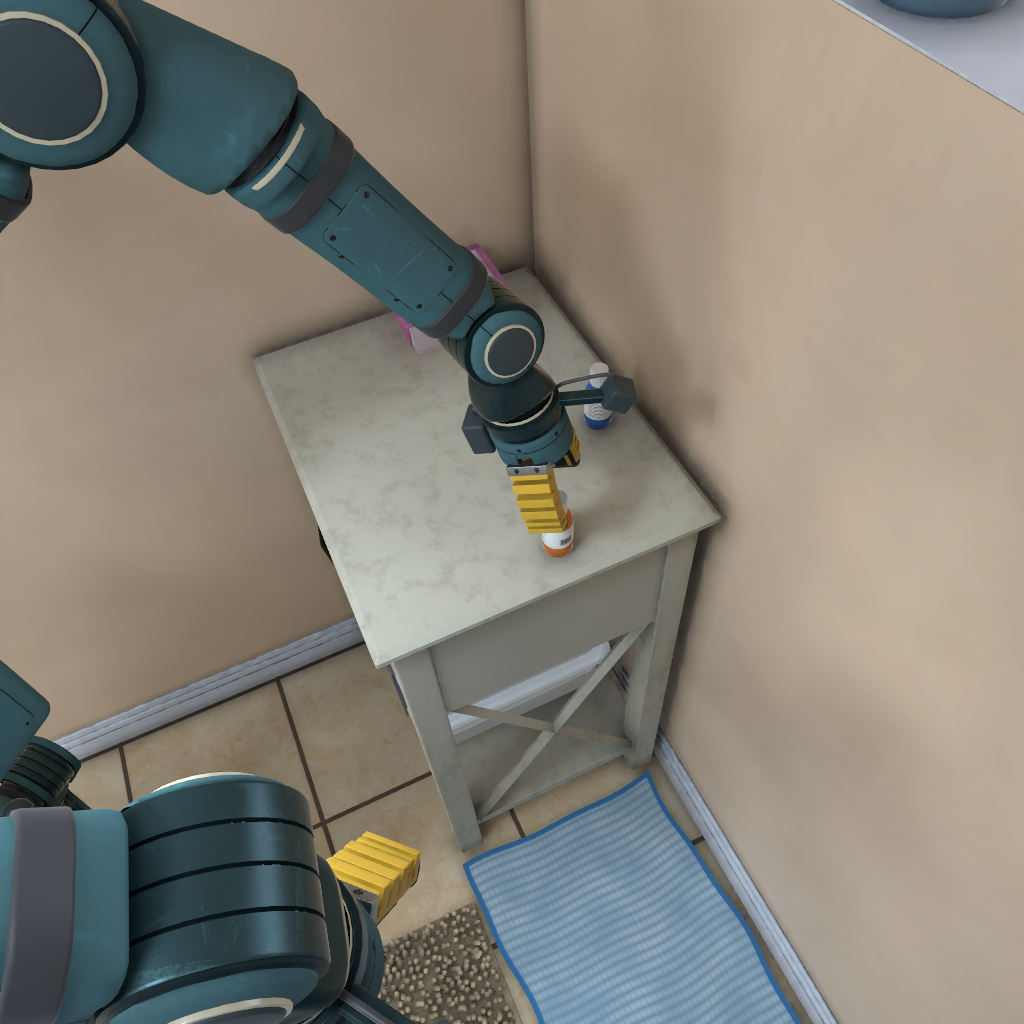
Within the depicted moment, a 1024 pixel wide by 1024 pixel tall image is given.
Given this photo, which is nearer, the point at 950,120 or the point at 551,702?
the point at 950,120

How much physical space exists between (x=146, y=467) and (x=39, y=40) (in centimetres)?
83.5

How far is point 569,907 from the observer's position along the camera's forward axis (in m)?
1.379

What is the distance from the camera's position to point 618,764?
152.1 centimetres

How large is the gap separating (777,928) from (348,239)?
1.198 metres

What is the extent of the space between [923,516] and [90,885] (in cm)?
58.7

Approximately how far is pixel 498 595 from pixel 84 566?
726mm

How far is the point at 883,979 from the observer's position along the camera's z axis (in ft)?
3.309

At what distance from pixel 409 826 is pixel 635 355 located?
3.040ft

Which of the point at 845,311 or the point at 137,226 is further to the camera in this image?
the point at 137,226

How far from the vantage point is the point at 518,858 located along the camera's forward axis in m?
1.427

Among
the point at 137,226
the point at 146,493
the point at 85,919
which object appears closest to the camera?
the point at 85,919

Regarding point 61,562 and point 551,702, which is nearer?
point 61,562

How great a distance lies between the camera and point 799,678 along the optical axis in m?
0.919

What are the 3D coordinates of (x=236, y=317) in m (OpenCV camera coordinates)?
(-0.341, -0.241, 1.056)

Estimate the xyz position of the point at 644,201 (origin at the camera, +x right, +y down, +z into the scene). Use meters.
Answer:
(0.131, -0.308, 0.845)

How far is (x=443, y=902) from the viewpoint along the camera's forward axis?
1399 mm

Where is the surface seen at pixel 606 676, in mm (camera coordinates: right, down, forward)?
(168, 293, 1520)

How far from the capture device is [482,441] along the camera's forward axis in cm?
75.6

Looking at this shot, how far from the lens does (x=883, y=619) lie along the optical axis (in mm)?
731

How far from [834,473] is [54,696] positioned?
1.312 m

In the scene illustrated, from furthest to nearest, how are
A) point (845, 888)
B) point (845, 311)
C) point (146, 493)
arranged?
point (146, 493)
point (845, 888)
point (845, 311)

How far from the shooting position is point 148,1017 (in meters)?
0.244
